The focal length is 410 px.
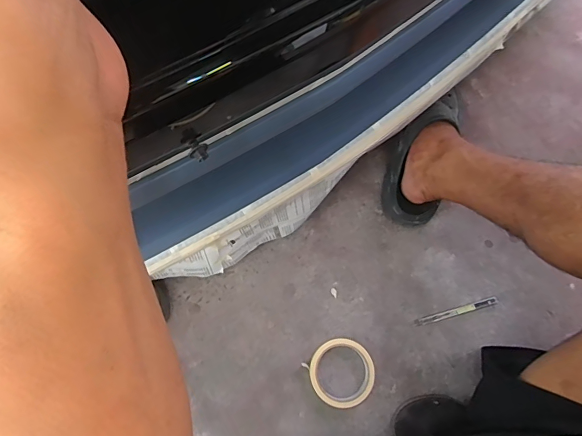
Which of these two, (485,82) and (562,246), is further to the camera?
(485,82)

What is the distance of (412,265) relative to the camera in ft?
2.234

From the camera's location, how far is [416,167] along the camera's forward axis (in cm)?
63.6

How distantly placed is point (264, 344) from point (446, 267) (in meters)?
0.324

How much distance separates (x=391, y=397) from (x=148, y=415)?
1.861 ft

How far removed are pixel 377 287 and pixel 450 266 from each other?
131mm

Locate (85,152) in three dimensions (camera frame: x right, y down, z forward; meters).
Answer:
(-0.042, -0.013, 0.083)

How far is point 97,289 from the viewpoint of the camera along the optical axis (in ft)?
0.334

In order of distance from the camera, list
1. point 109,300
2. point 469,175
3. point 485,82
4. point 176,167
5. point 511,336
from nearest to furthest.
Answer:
point 109,300 → point 176,167 → point 469,175 → point 511,336 → point 485,82

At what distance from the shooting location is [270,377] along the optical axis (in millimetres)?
629

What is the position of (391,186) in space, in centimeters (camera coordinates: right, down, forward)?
(16.4, -5.2, 66.5)

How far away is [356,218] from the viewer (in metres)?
0.698

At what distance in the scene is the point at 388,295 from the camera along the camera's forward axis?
2.182 ft

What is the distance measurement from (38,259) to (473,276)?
2.282 feet

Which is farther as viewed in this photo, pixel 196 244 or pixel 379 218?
pixel 379 218

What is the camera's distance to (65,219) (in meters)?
0.085

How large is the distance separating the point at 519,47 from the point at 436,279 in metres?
0.487

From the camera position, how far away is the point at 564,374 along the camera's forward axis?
0.447 meters

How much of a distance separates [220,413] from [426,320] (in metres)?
0.349

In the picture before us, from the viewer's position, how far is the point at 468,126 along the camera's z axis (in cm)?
75.7

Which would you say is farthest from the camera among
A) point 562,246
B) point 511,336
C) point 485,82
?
point 485,82

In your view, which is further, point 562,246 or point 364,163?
point 364,163

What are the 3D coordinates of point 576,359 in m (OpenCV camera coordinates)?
(0.309, 0.154, 0.444)
